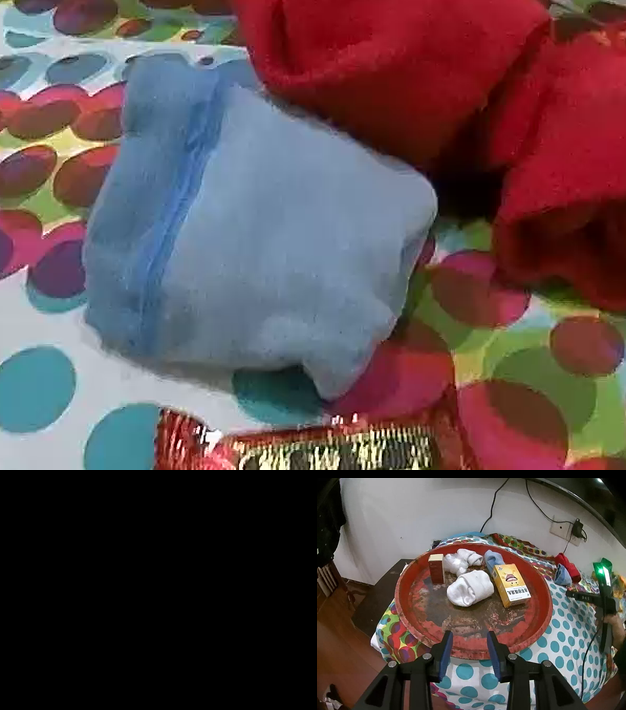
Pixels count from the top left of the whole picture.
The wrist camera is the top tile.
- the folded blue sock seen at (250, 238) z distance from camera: 0.118 meters
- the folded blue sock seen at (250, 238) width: 0.065 meters
